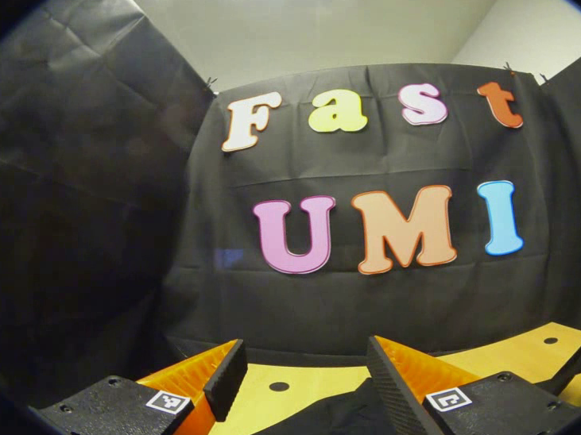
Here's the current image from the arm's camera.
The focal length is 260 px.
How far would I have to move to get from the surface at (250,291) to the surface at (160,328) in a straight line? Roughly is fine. The actual distance between the surface at (250,291) and the surface at (160,328) is close to 43 cm.
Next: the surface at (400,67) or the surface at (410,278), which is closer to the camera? Weighing the surface at (400,67) against the surface at (410,278) for camera distance, the nearer is the surface at (410,278).
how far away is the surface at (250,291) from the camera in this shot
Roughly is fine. From the look of it, the surface at (250,291) is 89 cm from the camera.
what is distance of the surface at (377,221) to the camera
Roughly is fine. The surface at (377,221) lies at roughly 78 cm from the camera.
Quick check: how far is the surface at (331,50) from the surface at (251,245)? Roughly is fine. distance from the surface at (331,50) to the surface at (251,245) is roughly 205 cm
